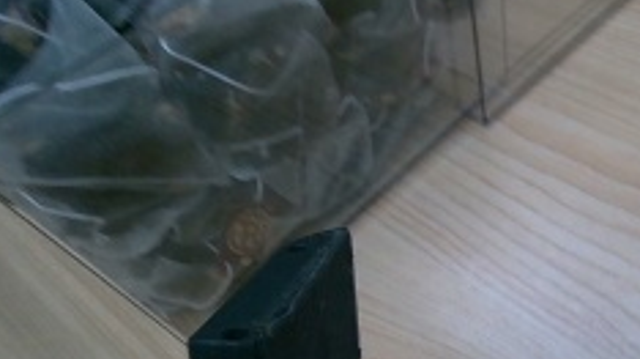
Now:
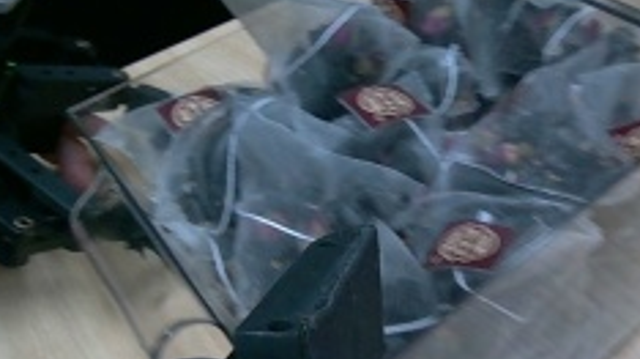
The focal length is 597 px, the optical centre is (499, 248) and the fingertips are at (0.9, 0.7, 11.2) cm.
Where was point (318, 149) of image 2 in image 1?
out of view
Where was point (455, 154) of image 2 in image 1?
out of view
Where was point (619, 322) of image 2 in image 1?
[409, 139]
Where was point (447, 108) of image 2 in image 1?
out of view
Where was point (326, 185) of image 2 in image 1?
out of view
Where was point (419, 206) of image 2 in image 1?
[139, 0]
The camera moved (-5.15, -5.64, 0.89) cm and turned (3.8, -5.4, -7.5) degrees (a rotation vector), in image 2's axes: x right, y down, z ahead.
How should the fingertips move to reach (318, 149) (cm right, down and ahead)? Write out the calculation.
Match in image 1: out of view, so can't triangulate
Depth by eye ≈ 16.2 cm
Right of the camera = (x - centre x) · depth / focal length = (318 - 499) · 16.2 / 597 = -4.9 cm
Down from the camera = (y - centre y) · depth / focal length = (149 - 248) · 16.2 / 597 = -2.7 cm
Offset = (right, down, depth) - fingertips = (-4.9, -2.7, 16.2) - (0.9, 0.7, 11.2) = (-5.8, -3.4, 5.0) cm
Would closing now pinch that exact spot? no
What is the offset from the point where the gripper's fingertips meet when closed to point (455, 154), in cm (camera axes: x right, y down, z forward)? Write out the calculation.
Match in image 1: out of view, so can't triangulate
Depth by eye ≈ 17.0 cm
Right of the camera = (x - centre x) · depth / focal length = (455 - 499) · 17.0 / 597 = -1.3 cm
Down from the camera = (y - centre y) · depth / focal length = (154 - 248) · 17.0 / 597 = -2.7 cm
Offset = (right, down, depth) - fingertips = (-1.3, -2.7, 17.0) - (0.9, 0.7, 11.2) = (-2.2, -3.4, 5.8) cm
Would closing now pinch that exact spot? no
